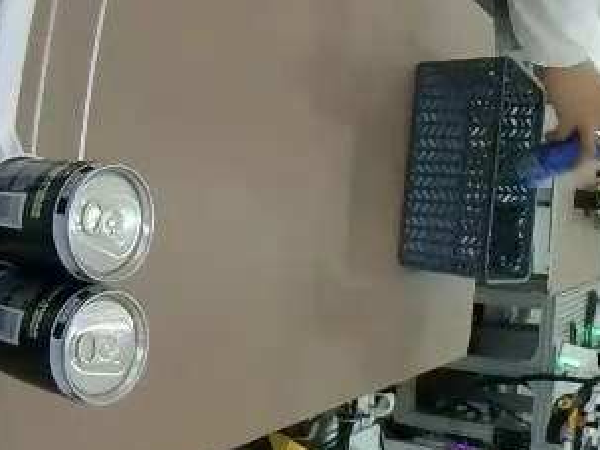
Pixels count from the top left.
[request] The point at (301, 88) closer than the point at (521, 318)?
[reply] Yes.
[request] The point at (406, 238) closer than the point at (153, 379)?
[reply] No.
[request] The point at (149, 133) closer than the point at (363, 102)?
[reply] Yes.
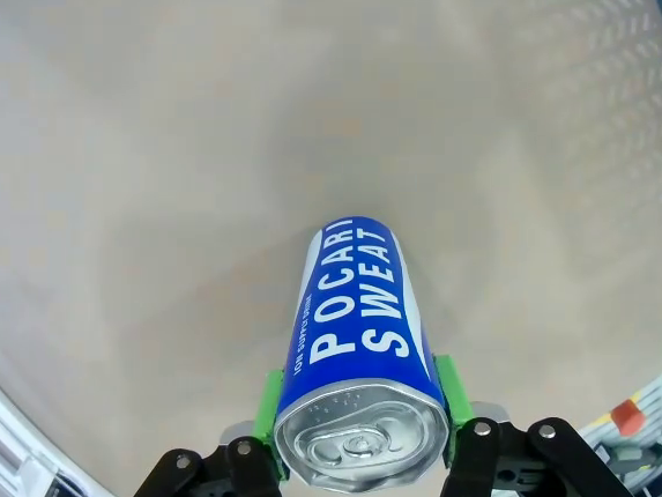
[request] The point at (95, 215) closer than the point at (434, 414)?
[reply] No.
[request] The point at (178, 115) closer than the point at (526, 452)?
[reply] No.
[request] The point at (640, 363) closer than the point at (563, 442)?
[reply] No.
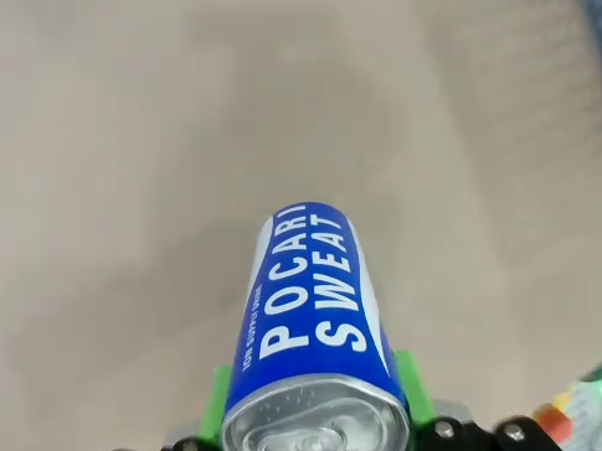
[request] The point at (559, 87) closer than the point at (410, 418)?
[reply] No.
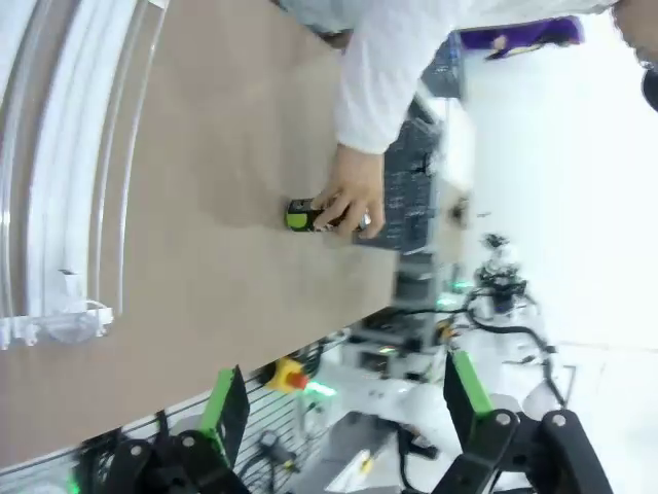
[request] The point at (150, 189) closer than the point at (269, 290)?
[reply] Yes.
